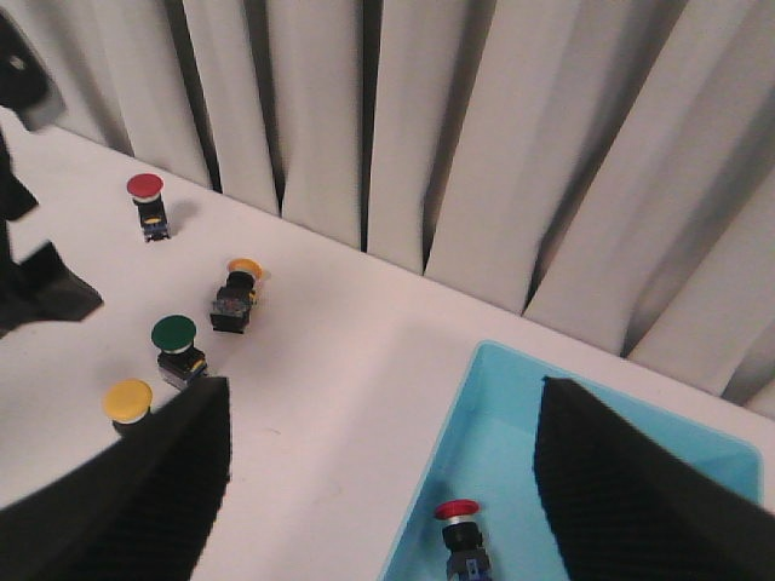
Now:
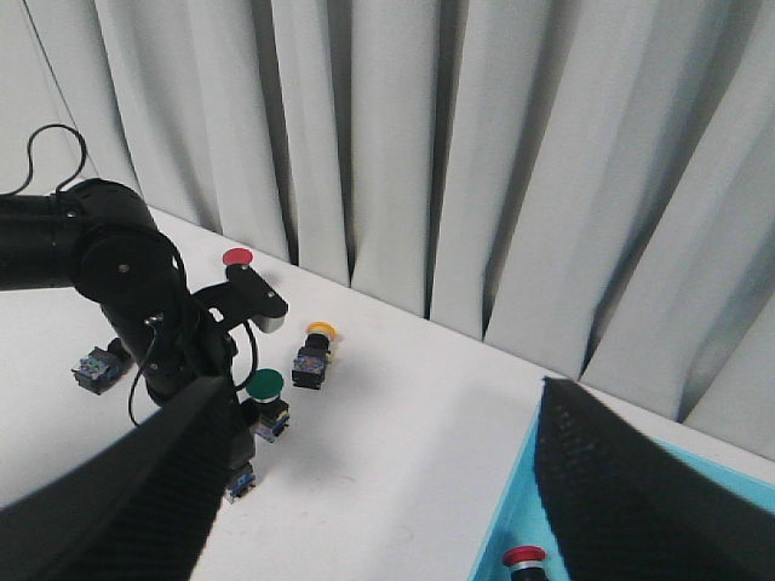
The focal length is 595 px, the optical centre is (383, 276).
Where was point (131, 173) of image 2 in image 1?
hidden
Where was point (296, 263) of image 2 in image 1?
[218, 189]
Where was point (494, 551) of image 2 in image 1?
[426, 504]
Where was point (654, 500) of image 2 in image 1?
on the gripper
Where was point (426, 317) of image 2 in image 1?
[363, 250]
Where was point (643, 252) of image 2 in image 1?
[593, 180]
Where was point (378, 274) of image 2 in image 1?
[308, 203]
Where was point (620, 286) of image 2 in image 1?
[567, 217]
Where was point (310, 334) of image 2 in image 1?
[232, 272]
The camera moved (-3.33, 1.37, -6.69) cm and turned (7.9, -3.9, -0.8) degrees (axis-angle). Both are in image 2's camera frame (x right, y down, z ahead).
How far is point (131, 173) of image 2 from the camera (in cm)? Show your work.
Same point in image 1: hidden, so can't triangulate
Estimated depth ≈ 96.6 cm
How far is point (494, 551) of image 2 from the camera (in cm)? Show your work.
Same point in image 1: (426, 504)
Lens distortion: small
Without the rotation = (426, 504) rotated by (-7.9, 3.9, 0.8) degrees = (467, 607)
Shift in y = 607 − 551 = 56 px
Pixels from centre = 607 − 276 = 331 px
Depth = (focal length × move down − pixels from centre × move ahead) ÷ shift = (595 × 1.37 − 331 × (-6.69)) ÷ 56 = (815.15 − (-2214.39)) ÷ 56 = 3029.54 ÷ 56 = 54.1 cm
